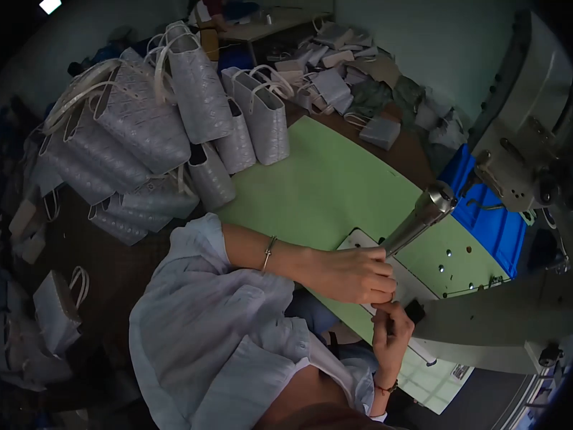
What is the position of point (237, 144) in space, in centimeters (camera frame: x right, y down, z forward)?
(-15.3, -22.5, 66.8)

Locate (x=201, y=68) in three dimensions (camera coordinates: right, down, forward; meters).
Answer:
(-0.151, -0.269, 0.316)

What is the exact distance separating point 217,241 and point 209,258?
4.1 centimetres

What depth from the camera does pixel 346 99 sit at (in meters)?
1.791

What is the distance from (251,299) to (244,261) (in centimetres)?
6.5

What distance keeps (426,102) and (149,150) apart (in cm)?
239.2

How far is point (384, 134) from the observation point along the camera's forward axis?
1.601 metres

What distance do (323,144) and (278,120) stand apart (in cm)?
27.2

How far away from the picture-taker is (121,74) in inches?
12.51

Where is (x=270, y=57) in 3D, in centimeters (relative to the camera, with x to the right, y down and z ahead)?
(-13.9, -177.5, 203.0)

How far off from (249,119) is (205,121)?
0.275m

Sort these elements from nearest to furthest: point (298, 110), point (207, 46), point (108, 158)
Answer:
point (108, 158) < point (298, 110) < point (207, 46)

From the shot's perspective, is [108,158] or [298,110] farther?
[298,110]

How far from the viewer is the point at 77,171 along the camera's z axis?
0.344m

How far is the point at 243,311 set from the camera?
24.9 cm

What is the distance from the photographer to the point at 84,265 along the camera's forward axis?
3.599 ft

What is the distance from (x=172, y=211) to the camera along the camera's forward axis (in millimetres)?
671

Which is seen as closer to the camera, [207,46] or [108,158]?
[108,158]

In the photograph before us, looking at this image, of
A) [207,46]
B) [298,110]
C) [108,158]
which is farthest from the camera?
[207,46]

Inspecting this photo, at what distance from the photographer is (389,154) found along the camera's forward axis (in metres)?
1.532

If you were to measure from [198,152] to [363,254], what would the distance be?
454 millimetres

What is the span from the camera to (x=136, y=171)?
452 mm
